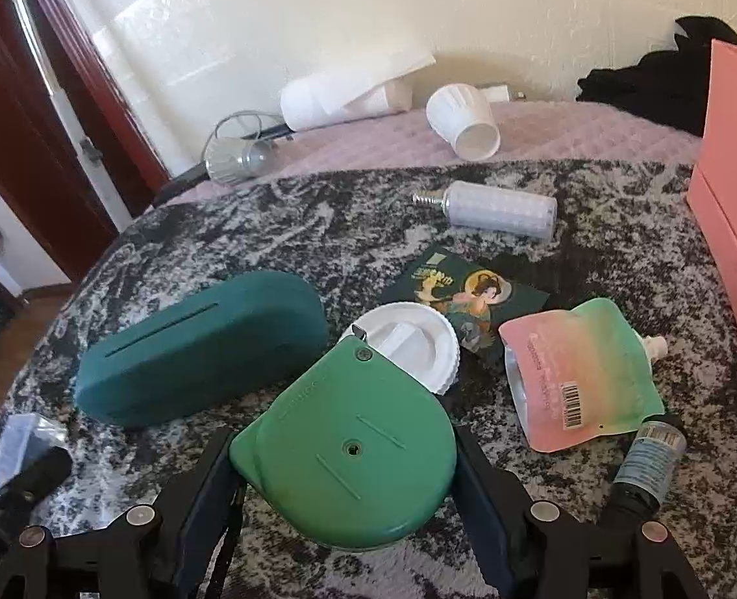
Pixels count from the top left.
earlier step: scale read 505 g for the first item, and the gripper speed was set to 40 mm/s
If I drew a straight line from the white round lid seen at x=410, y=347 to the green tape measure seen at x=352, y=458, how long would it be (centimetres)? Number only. 10.1
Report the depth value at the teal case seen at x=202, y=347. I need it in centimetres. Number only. 18.2
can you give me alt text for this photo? a gripper holds a rounded green object above a black and white mottled table scattered with small items.
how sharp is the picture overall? a bit soft and grainy
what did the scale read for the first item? the scale read 505 g for the first item.
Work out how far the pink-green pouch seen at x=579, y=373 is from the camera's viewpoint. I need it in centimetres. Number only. 16.0
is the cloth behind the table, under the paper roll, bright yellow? no, it's pale pink
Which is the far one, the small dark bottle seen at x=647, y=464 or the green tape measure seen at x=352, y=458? small dark bottle
